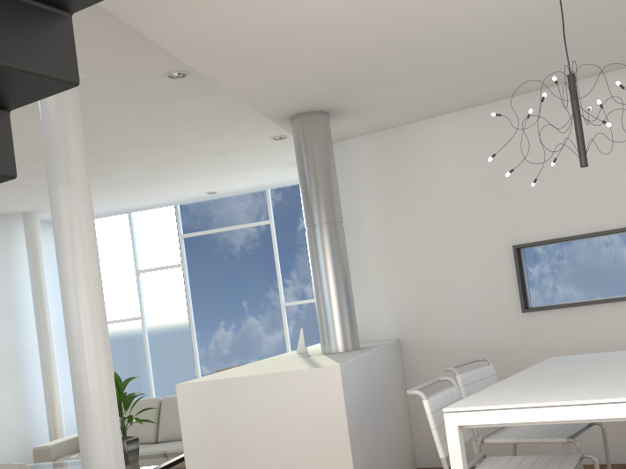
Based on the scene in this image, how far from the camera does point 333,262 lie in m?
4.34

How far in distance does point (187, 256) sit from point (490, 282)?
4238mm

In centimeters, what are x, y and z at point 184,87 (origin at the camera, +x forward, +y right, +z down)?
(437, -71, -81)

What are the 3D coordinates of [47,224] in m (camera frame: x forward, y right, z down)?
(8.25, -2.79, -0.10)

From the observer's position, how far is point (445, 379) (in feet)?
9.73

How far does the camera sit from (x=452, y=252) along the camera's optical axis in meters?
4.87

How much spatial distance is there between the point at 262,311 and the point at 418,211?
132 inches

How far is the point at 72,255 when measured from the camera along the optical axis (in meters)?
2.79

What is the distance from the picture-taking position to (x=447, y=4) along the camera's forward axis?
122 inches

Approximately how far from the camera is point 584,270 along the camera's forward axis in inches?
179

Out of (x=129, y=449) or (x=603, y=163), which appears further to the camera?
(x=129, y=449)

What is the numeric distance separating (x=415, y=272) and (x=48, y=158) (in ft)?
8.96

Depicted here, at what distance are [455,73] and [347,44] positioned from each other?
872 millimetres

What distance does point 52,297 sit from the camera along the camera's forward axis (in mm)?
8106

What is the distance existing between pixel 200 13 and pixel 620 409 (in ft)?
6.39

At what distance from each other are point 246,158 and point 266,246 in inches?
69.5

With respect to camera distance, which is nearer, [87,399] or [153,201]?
[87,399]

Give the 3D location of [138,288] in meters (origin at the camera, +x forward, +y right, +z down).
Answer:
(8.31, -1.85, 0.57)

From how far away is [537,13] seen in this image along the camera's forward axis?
3339 mm

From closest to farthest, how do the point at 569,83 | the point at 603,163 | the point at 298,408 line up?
the point at 569,83, the point at 298,408, the point at 603,163

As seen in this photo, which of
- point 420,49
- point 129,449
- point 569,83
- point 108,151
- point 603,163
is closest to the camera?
point 569,83

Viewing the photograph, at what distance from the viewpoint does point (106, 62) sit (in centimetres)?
383
